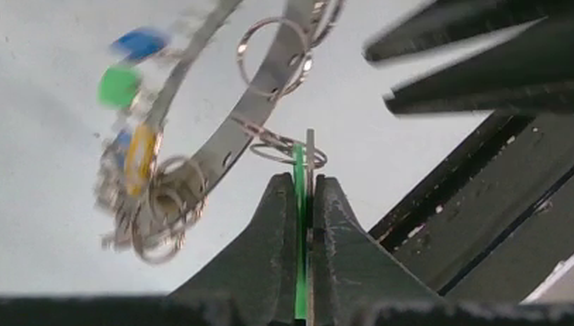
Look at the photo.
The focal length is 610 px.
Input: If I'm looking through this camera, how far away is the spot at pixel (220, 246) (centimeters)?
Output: 46
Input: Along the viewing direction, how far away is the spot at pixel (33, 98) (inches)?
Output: 16
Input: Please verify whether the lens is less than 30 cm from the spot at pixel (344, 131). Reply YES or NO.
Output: NO
